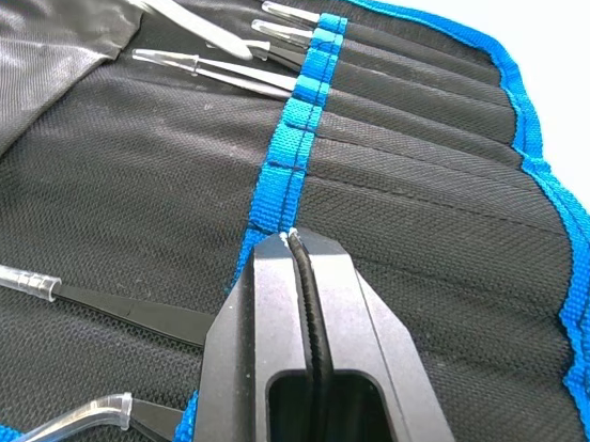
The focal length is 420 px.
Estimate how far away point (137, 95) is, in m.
0.151
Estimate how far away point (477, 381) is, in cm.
10.5
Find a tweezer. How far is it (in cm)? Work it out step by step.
Pixel: (276, 85)
Edge pixels: (132, 52), (291, 89)
Apparent size = √((291 - 132)² + (89 - 52)²) = 163 px
Real size ≈ 6.6 cm
Distance from the camera = focal length · real size / apparent size = 420 · 6.6 / 163 = 17.0 cm
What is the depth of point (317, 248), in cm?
8.1
